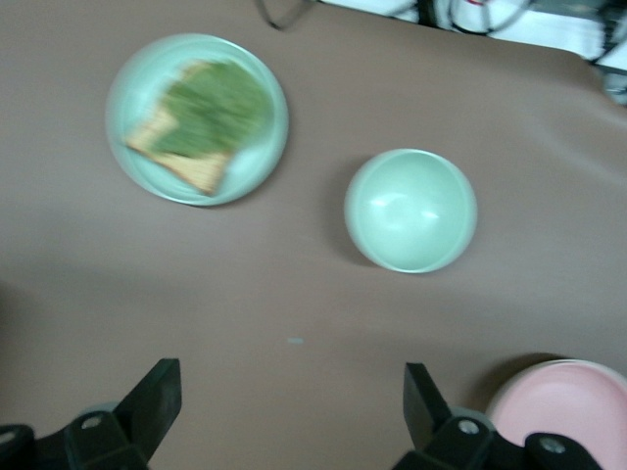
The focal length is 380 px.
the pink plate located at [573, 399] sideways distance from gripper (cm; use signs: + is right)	31.3
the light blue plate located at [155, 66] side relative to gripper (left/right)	left
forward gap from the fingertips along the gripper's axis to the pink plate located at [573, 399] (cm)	26.8
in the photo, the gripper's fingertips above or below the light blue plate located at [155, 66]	below
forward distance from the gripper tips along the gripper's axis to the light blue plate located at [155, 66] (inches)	12.3
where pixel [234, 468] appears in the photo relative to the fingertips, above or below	below
